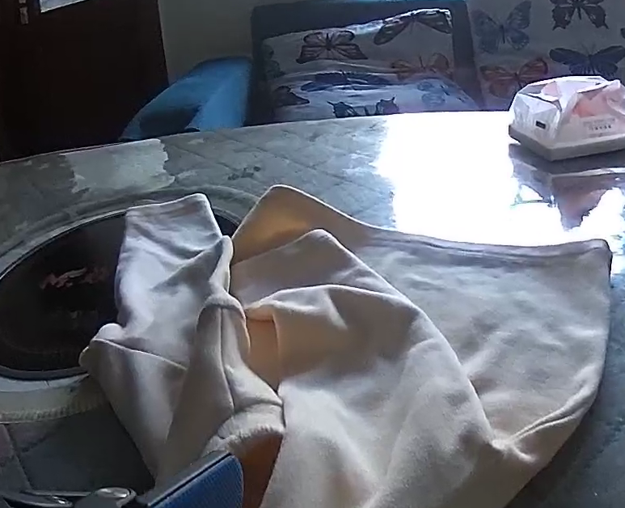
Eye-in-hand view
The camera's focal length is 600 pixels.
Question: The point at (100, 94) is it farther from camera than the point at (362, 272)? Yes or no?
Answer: yes

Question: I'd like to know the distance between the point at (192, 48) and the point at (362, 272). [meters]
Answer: Looks like 1.972 metres.

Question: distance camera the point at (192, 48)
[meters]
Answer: That's 2.101 metres.

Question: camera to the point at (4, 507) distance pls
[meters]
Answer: The point at (4, 507) sits about 0.078 metres away.

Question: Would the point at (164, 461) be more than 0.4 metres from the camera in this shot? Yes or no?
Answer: no

